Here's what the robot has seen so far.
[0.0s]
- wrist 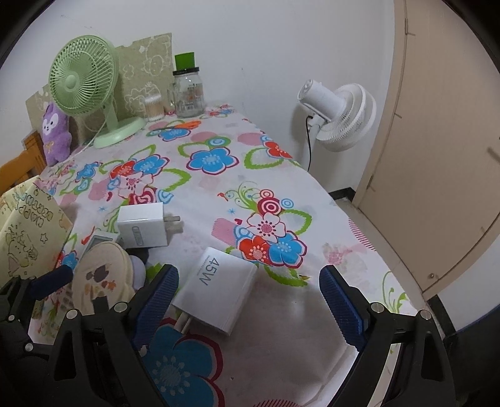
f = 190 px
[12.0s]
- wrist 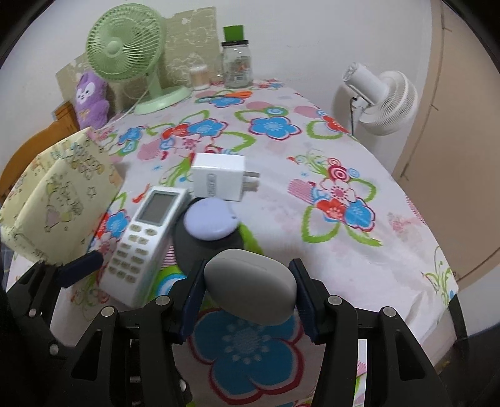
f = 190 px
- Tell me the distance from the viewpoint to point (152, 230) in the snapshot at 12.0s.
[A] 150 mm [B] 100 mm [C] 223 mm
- [A] 150 mm
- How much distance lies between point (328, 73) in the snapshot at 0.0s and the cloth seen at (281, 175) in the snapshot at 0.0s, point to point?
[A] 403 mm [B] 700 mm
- [B] 700 mm
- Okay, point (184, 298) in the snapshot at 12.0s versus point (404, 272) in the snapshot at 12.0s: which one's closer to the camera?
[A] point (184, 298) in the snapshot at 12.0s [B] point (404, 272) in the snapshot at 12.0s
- [A] point (184, 298) in the snapshot at 12.0s
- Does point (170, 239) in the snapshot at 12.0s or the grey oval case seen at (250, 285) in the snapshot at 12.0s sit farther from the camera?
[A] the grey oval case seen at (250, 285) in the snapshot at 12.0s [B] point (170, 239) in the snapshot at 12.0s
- [B] point (170, 239) in the snapshot at 12.0s
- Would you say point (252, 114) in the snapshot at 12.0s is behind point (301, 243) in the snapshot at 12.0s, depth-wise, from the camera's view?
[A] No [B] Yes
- [B] Yes
